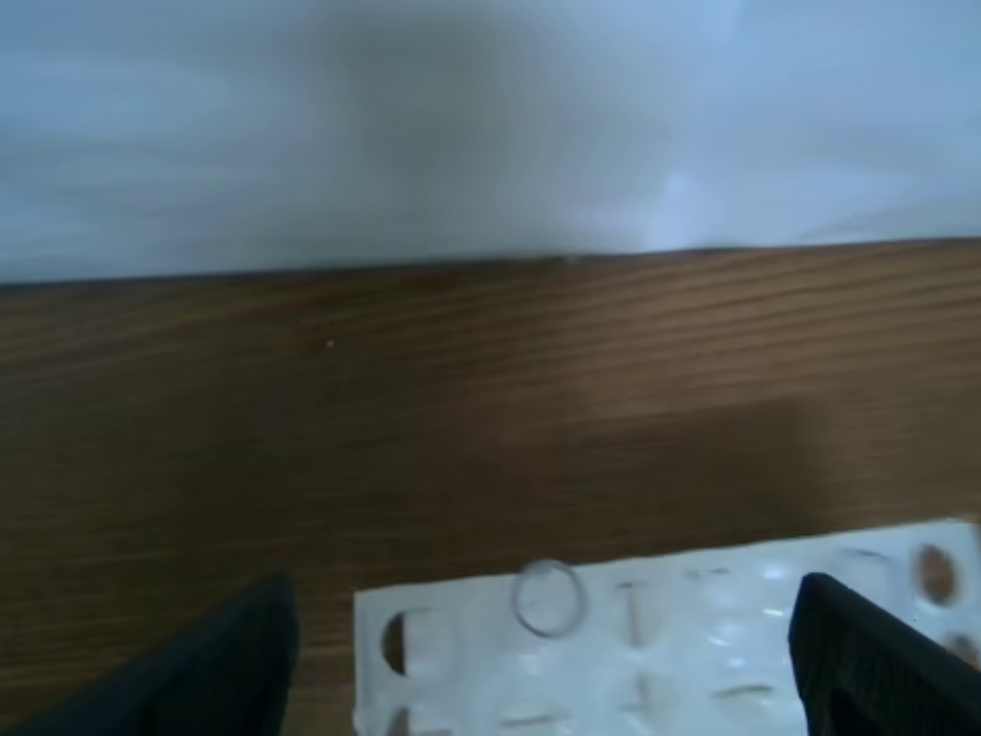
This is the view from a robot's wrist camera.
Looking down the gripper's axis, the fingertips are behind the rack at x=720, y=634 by 5.8 cm.
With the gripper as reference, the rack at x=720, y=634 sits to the right.
